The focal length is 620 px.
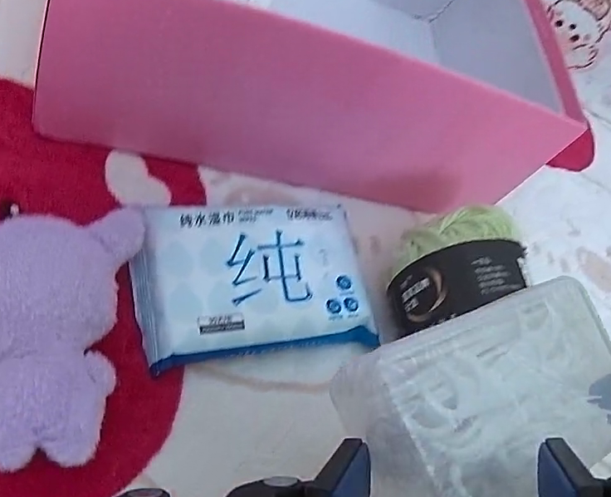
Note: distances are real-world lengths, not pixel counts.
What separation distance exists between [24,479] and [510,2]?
413mm

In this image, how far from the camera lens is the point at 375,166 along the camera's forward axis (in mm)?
346

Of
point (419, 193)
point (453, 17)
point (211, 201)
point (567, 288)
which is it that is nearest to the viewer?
point (567, 288)

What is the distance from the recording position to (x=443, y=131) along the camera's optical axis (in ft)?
1.047

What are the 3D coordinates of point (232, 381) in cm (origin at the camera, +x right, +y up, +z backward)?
(-3.5, -6.0, -28.4)

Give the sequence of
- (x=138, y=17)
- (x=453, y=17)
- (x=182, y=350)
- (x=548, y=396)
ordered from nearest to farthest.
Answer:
(x=548, y=396) → (x=138, y=17) → (x=182, y=350) → (x=453, y=17)

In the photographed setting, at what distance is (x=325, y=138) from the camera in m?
0.323

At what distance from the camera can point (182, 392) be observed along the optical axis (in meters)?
0.272

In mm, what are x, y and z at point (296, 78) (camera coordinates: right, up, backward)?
(-6, 79, -283)

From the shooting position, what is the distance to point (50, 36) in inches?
9.69

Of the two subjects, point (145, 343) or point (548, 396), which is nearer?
point (548, 396)

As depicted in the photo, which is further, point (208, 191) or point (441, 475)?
point (208, 191)

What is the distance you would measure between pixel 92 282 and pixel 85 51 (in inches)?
3.97

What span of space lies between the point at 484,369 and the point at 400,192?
0.216 meters

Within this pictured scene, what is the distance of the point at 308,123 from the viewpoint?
12.24 inches

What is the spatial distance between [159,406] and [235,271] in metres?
0.074

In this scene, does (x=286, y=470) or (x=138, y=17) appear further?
(x=286, y=470)

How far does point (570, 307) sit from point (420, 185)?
0.610ft

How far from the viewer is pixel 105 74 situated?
27.0 cm

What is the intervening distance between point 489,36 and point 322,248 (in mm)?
221

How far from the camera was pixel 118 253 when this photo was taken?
0.265 m

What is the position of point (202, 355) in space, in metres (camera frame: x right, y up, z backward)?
(-0.048, -0.047, -0.277)

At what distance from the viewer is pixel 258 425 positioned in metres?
0.278
